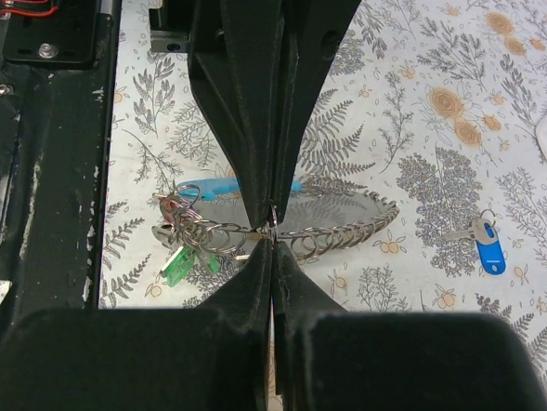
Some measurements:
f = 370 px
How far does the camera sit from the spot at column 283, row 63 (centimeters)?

12.9 cm.

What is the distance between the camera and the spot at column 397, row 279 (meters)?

0.294 m.

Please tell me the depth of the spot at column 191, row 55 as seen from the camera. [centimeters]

15.4 cm.

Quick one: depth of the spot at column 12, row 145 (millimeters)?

278 mm.

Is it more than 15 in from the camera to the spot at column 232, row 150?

No.

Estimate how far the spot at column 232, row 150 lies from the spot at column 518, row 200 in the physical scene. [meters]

0.317 m.

